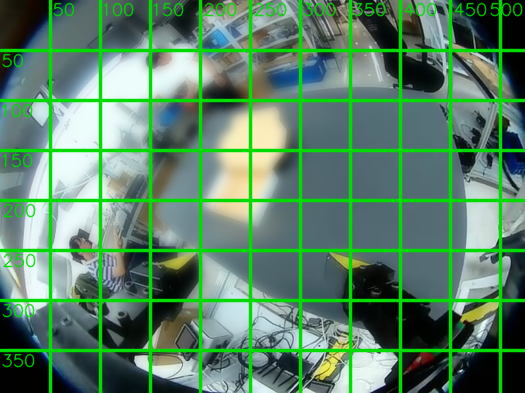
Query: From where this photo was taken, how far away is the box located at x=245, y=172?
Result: 50.7 centimeters.
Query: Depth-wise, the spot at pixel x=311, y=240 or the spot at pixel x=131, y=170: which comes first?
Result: The spot at pixel x=311, y=240.
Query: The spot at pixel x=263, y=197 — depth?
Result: 41.7 centimeters.
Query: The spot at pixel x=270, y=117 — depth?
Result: 44.0 centimeters.
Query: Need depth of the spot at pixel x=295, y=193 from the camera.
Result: 40.5 centimeters.
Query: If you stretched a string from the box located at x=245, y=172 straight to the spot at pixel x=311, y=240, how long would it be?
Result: 28.2 centimeters.
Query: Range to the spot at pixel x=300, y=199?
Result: 38.9 centimeters.
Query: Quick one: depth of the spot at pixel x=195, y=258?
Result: 10.6 centimeters.
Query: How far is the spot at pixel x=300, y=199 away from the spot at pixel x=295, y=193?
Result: 2.5 centimeters.
